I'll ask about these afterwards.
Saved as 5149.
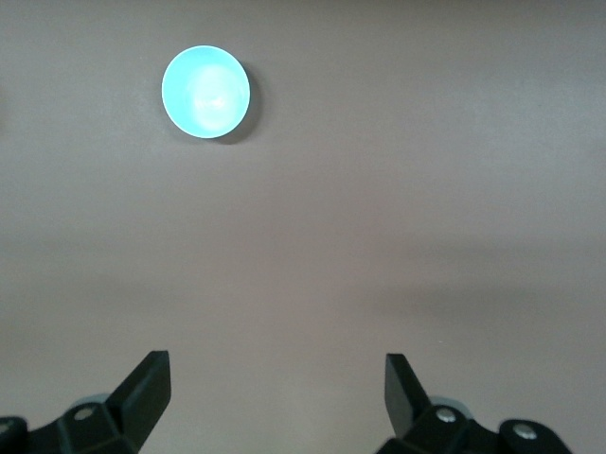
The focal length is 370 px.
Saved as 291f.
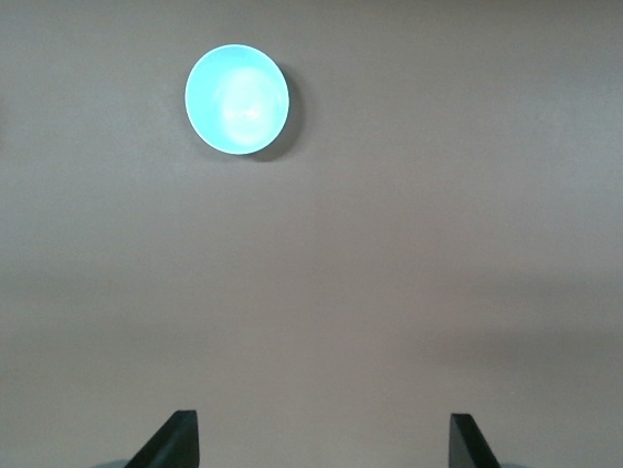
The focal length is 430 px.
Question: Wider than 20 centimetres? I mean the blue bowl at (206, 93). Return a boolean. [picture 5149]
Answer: false

